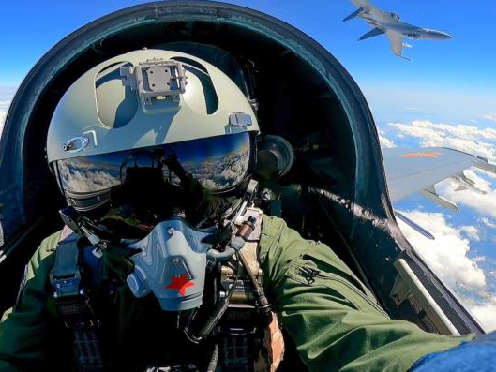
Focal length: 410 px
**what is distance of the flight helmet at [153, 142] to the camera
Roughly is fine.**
It's 49 centimetres away.

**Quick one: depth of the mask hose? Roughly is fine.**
Estimated at 52 centimetres.

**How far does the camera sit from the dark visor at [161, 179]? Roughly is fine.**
Depth: 50 centimetres.

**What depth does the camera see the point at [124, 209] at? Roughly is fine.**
It's roughly 50 centimetres from the lens.

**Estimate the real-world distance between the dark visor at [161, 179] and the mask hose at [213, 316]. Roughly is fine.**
Roughly 19 centimetres in a straight line.

